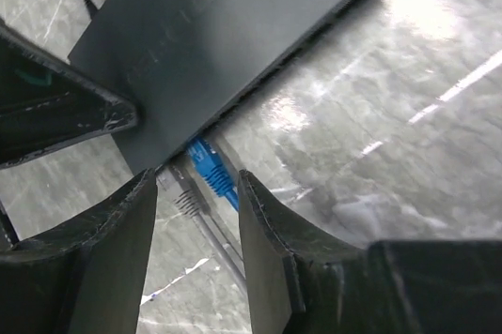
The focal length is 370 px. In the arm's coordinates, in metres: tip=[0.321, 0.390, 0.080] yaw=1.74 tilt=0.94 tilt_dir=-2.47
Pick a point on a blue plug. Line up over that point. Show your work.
Blue plug: at (208, 163)
Where the gripper would land: (263, 159)
Gap right in the image ≈ -0.025 m
Gap up in the image ≈ -0.003 m
Image right, in the arm's axes = (cos(yaw), sin(yaw)) = (cos(1.74), sin(1.74)) = (-0.168, 0.986)
Image up, in the arm's axes = (-sin(yaw), cos(yaw)) = (-0.986, -0.168)
Move = gap right × image right + gap up × image up = -0.025 × (-0.168, 0.986) + (-0.003) × (-0.986, -0.168) = (0.007, -0.024) m
Goal = tip + move = (0.321, 0.390) + (0.007, -0.024) = (0.328, 0.366) m
Length of the move = √(0.007² + (-0.024)²) = 0.025 m
Already lined up (within 0.02 m)? 0.025 ≥ 0.02, so no
